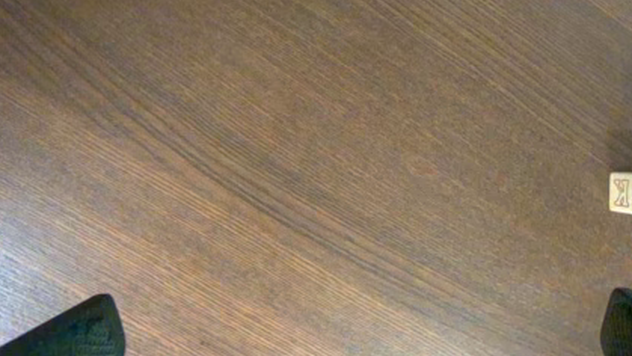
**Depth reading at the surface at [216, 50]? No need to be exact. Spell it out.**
Thirteen inches.

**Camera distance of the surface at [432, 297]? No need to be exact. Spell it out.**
Fourteen inches.

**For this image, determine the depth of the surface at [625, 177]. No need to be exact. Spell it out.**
Thirteen inches.

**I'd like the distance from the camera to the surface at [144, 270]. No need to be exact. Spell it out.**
Fourteen inches.

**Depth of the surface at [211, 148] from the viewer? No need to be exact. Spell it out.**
Fourteen inches.

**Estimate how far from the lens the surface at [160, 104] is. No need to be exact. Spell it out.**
Thirteen inches.

